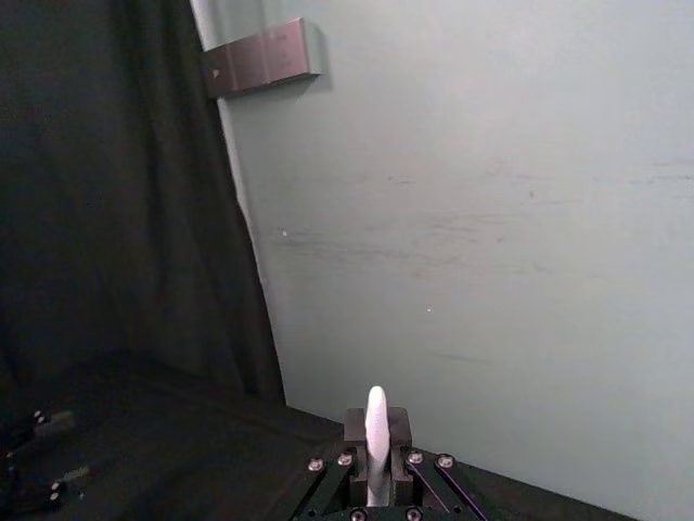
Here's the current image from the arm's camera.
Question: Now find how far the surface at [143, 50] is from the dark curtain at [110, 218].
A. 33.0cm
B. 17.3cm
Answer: A. 33.0cm

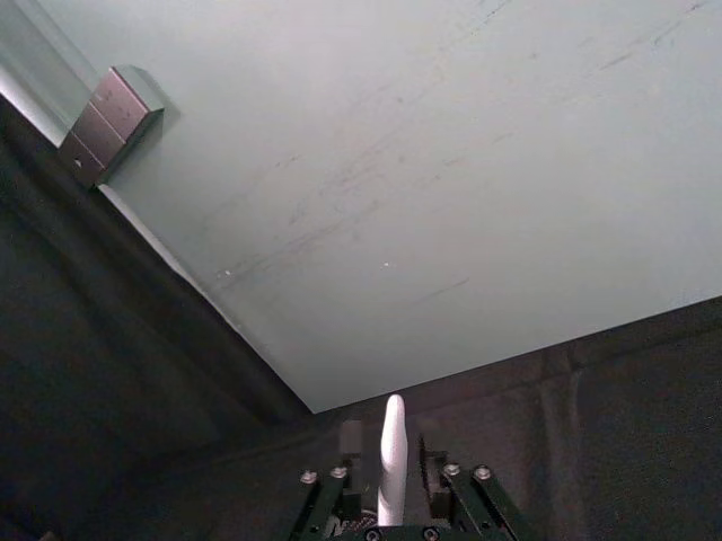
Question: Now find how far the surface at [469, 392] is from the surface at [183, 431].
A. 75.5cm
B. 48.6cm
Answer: A. 75.5cm

